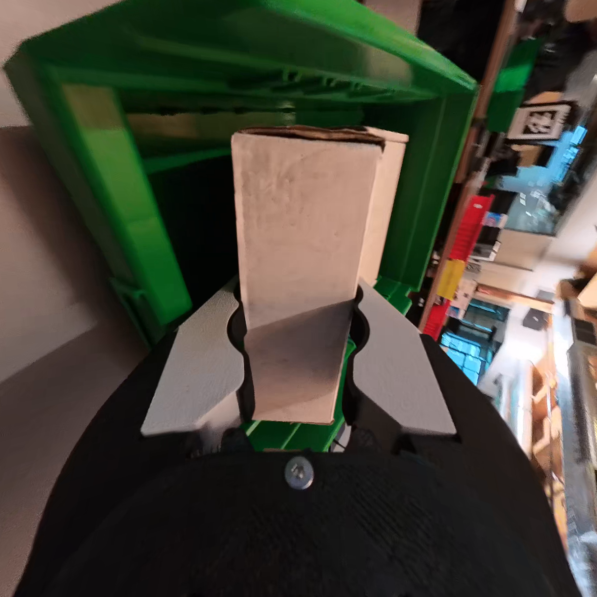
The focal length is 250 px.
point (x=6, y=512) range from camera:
12.2 centimeters
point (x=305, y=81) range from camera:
9.1 centimeters
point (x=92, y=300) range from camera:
12.2 centimeters
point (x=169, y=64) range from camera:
6.0 centimeters
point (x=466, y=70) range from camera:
109.8 centimeters
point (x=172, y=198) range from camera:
13.5 centimeters
